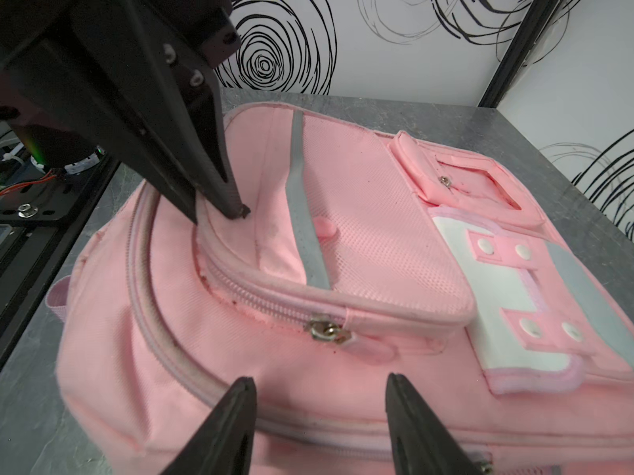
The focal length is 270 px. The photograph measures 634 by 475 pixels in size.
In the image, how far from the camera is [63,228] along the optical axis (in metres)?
0.282

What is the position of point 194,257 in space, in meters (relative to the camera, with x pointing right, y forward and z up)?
(-0.055, 0.120, -0.008)

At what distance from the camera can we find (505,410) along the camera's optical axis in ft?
0.441

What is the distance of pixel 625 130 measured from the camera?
0.422 meters

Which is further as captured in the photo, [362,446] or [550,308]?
[550,308]

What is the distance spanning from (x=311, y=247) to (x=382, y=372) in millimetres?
63

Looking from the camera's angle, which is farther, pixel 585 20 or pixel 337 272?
pixel 585 20

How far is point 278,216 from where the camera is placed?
12.6 centimetres

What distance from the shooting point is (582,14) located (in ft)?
1.592

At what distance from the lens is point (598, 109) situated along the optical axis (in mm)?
457

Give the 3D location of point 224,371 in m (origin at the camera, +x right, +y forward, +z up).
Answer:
(-0.035, 0.100, -0.047)

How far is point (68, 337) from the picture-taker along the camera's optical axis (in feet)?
0.366

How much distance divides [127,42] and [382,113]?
51.0 centimetres

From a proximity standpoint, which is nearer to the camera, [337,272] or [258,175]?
[337,272]

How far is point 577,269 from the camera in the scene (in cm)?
21.8

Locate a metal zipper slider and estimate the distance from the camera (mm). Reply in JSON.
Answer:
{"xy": [324, 331], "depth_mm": 103}

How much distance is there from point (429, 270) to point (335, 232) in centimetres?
5.1

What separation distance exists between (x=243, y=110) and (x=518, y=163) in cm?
49.5
